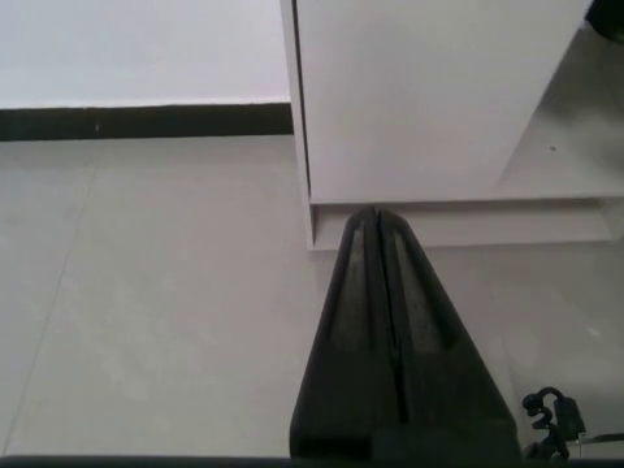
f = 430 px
Input: In this photo, does the point at column 306, row 167 lie less than 300 mm from the point the shot was taken from?
Output: No.
Input: From where the camera sits, does the point at column 287, row 215 lie nearer than the point at column 217, row 358?
Output: No.
Input: Which one's further back, the point at column 228, row 172 or the point at column 226, row 282?
Output: point at column 228, row 172
